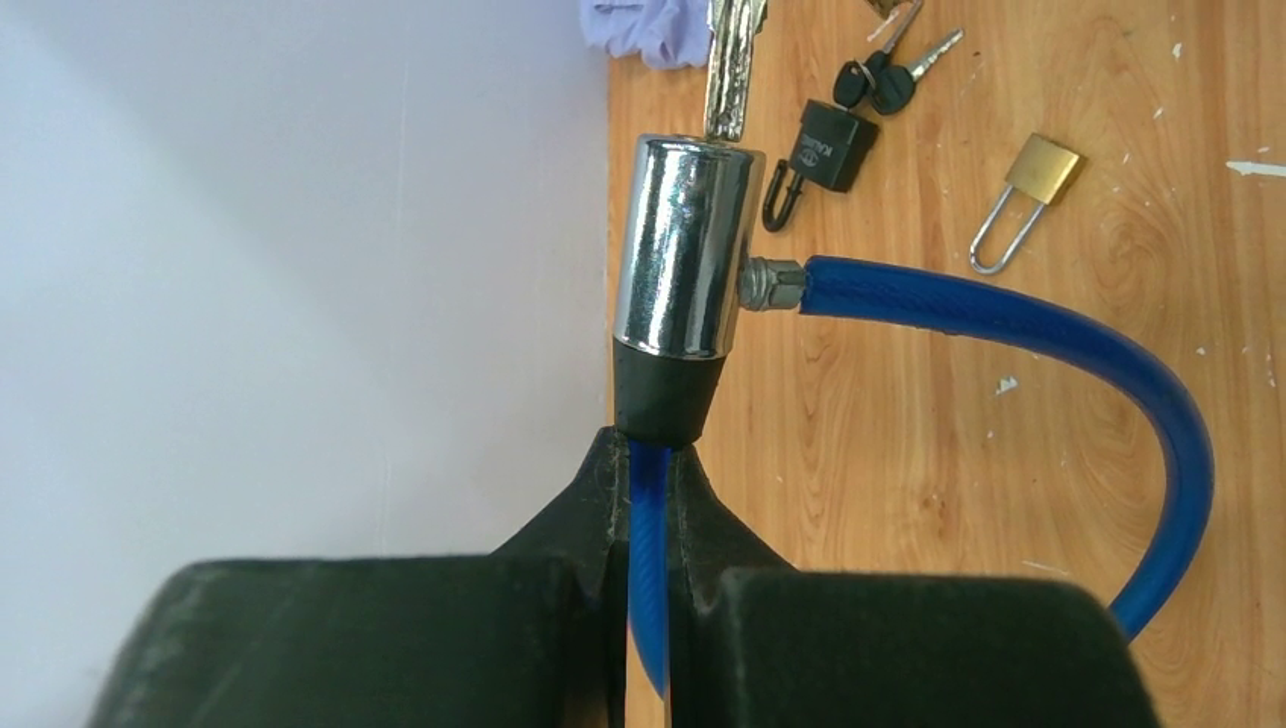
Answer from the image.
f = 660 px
**If the wrist camera were rolled a full turn about its viewing axis before the shot, which side of the key at (895, 82) would the chrome cylinder at (693, 200) appear on, right or left?**
left

**If a zoomed-in crop is centered on the chrome cylinder at (693, 200) and I want it on the key at (895, 82) instead, which way do I slide the crop, right or left?**
right

**If the image is revealed gradually from the bottom up, which of the key at (895, 82) or the chrome cylinder at (693, 200) appears last?**
the key

**To push the black padlock at (837, 137) aside, should the gripper travel along the right or left part of the frame?**
right

